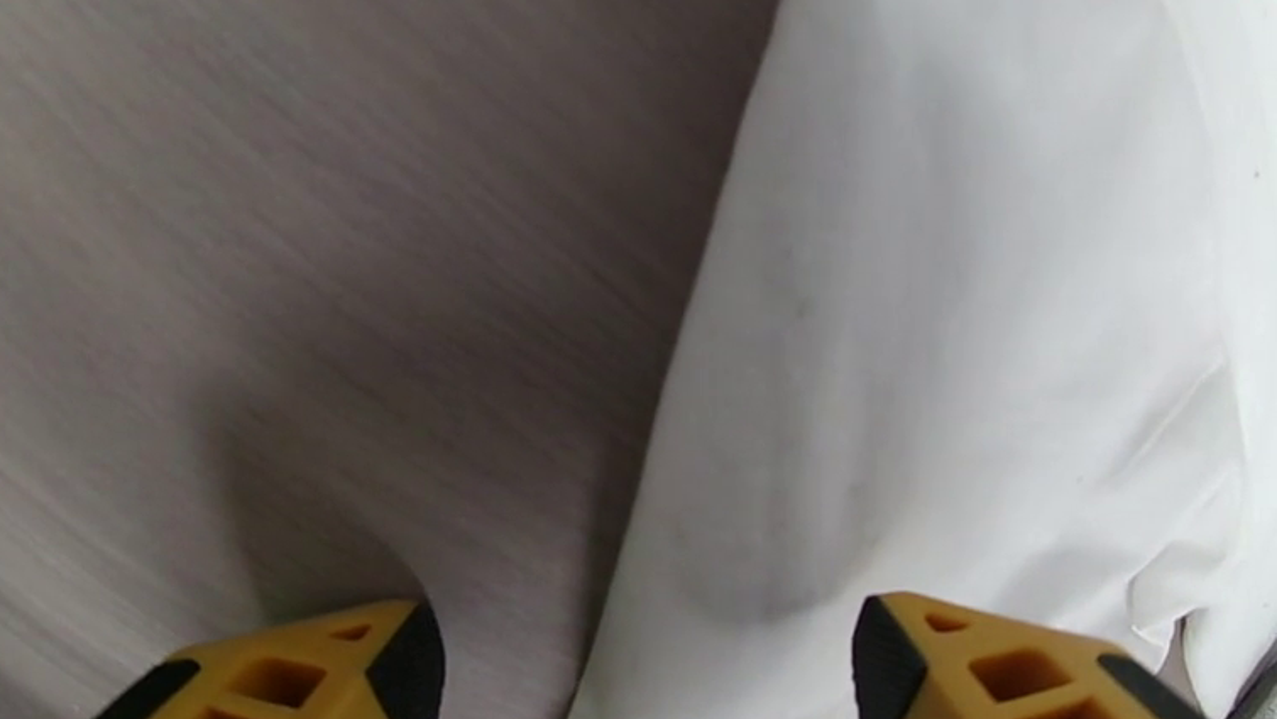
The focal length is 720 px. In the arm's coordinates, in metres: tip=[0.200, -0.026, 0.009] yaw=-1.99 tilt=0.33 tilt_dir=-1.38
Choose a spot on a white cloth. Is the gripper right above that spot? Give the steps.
White cloth: pixel (975, 291)
Going straight down, the gripper lands at: (628, 628)
Gap right in the image ~ 0.050 m
Gap up in the image ~ 0.047 m
Image right, in the arm's axes = (cos(yaw), sin(yaw)) = (cos(-1.99), sin(-1.99)) = (-0.407, -0.913)
Image up, in the arm's axes = (-sin(yaw), cos(yaw)) = (0.913, -0.407)
Move = gap right * image right + gap up * image up = 0.050 * (-0.407, -0.913) + 0.047 * (0.913, -0.407) = (0.023, -0.065) m
Goal = tip + move = (0.200, -0.026) + (0.023, -0.065) = (0.223, -0.091) m
Length of the move = sqrt(0.023**2 + (-0.065)**2) = 0.069 m
Lined up (within 0.02 m)? 0.069 >= 0.02, so no
